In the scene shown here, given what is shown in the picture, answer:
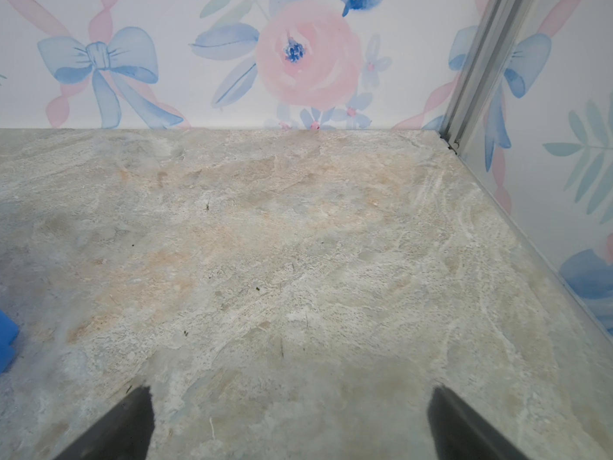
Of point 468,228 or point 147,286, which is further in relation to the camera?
point 468,228

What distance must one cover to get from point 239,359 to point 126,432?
4.82 inches

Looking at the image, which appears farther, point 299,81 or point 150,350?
point 299,81

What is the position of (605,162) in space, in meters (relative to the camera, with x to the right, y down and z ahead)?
(0.277, -0.058, 0.285)

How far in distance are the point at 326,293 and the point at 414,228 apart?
0.387 feet

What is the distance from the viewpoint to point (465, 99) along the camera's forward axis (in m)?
0.429

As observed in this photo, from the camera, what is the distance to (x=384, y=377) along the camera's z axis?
0.193 meters

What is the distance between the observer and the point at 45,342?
0.192 m

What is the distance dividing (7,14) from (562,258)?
2.223 feet

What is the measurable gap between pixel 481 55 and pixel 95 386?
0.522 metres

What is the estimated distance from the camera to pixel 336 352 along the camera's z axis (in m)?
0.202

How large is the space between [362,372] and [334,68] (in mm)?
369

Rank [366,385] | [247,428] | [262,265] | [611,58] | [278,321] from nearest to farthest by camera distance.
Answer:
[247,428] → [366,385] → [278,321] → [262,265] → [611,58]

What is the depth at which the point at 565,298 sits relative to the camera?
0.246m

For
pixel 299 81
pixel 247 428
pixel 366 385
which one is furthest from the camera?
pixel 299 81

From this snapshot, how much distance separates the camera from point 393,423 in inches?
6.90

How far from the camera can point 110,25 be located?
350 mm

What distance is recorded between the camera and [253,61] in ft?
1.291

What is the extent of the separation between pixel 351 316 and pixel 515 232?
0.645 feet

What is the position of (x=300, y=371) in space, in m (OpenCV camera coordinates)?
(-0.004, 0.087, 0.192)

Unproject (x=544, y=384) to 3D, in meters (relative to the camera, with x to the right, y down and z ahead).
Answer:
(0.156, 0.095, 0.197)

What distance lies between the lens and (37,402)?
16.8cm

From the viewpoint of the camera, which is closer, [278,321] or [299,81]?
[278,321]
